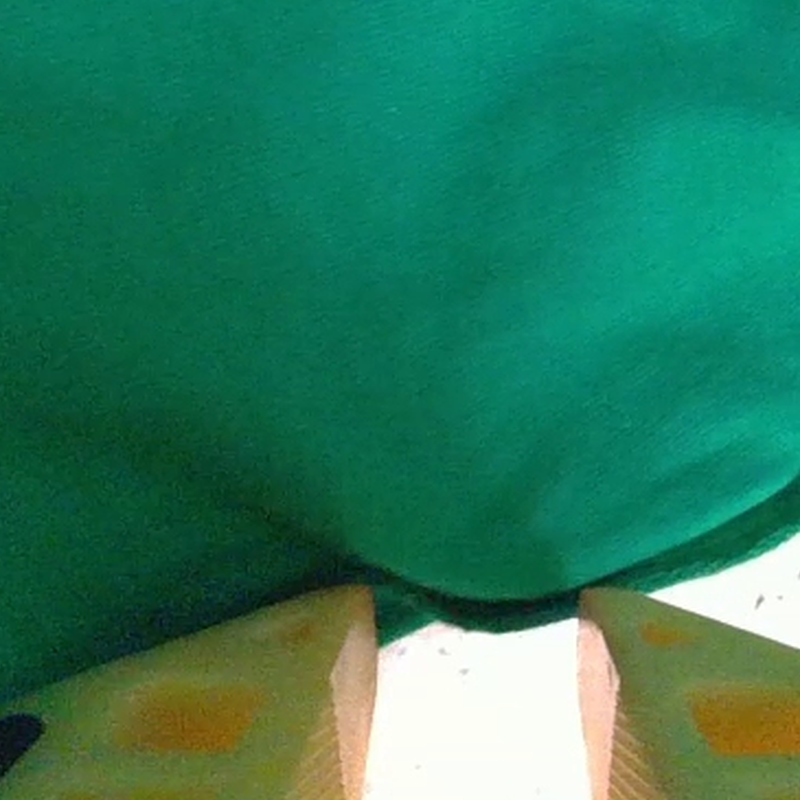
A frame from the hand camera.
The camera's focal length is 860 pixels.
### In the eye-in-hand camera, how far vertically is the green cloth located at x=474, y=207 from the gripper's approach line? Tell me briefly.
Move 4.2 centimetres up.

### How far must the jaws travel forward to reach the level of the green cloth located at x=474, y=207? Tell me briefly.
The green cloth located at x=474, y=207: 1.9 centimetres.

